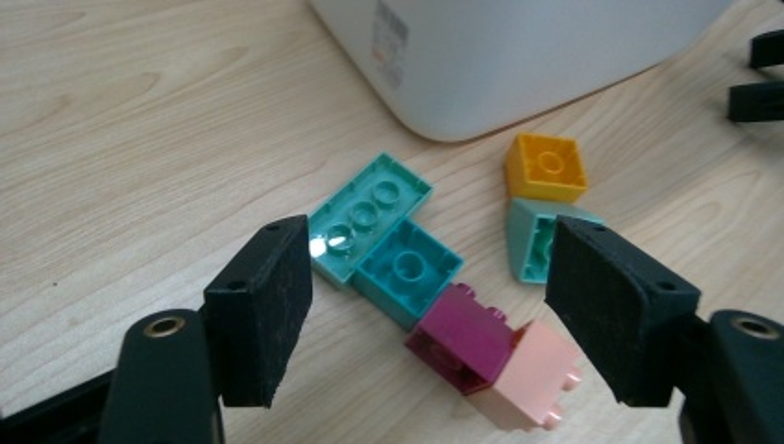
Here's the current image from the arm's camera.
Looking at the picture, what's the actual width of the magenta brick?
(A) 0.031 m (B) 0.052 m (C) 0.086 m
A
